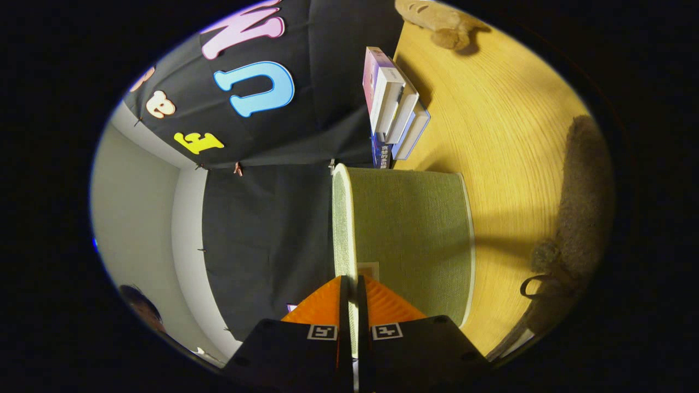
depth of pixel <329, 332>
(in m) 0.057
How far from the camera would you say the green fabric storage box located at <410, 235> is? (in m) 0.182
how much further is pixel <312, 119> than pixel <458, 126> from the cam
(in m) 0.575
How far into the scene is pixel <272, 146>, counting from the camera? (in m) 1.032
Which is the more faraway one, pixel <401, 101> or pixel <330, 300>? pixel <401, 101>
Is pixel <215, 247> less than 1.8 m out from the lens? Answer yes or no. Yes.
